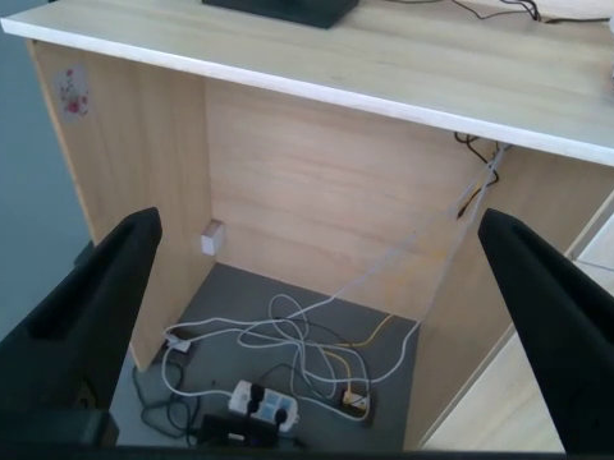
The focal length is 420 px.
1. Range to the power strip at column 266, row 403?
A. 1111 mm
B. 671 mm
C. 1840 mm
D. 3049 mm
A.
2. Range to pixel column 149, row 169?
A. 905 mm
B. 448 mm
A.
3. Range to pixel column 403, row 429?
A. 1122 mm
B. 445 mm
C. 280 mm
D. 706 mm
A.
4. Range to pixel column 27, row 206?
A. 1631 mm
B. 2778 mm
A.
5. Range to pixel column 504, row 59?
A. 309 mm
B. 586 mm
B.
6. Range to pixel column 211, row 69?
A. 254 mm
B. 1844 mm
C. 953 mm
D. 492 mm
D.
